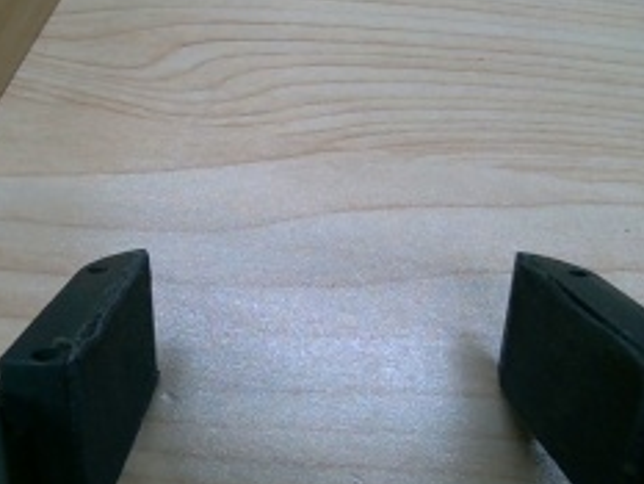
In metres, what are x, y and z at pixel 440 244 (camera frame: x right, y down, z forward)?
(0.023, 0.001, 0.121)

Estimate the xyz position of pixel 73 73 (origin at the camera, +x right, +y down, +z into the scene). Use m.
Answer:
(-0.059, -0.040, 0.140)

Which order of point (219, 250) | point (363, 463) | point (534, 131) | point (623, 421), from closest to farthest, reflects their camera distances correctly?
point (623, 421), point (363, 463), point (219, 250), point (534, 131)

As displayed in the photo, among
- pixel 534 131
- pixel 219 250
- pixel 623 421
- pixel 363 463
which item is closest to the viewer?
pixel 623 421

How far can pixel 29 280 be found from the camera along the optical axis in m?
0.11

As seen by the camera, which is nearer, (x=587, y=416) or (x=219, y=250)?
(x=587, y=416)

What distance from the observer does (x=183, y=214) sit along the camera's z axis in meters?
0.12

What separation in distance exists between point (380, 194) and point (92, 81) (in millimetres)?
72

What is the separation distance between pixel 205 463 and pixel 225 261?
3.8 cm

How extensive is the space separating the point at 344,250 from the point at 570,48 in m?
0.08

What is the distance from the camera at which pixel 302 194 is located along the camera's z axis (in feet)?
0.41

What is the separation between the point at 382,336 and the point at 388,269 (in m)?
0.01

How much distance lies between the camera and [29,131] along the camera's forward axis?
0.428 feet

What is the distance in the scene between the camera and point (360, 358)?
107 millimetres

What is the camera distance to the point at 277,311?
0.364ft

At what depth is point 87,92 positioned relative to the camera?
0.14 meters

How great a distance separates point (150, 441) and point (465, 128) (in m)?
0.09

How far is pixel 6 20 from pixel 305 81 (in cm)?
6.9

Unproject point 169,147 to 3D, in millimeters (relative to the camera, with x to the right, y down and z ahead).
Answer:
(-33, -20, 130)

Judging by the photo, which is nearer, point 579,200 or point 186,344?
point 186,344

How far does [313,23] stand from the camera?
6.07 inches

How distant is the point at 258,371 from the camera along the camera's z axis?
10.4 centimetres

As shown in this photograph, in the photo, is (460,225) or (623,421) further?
(460,225)
